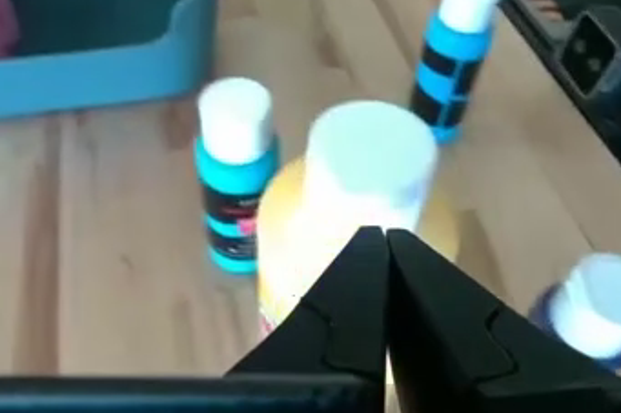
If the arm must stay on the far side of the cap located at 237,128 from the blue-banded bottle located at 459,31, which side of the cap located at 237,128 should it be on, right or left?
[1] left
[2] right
1
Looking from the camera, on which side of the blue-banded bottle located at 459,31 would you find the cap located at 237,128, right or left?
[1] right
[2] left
2
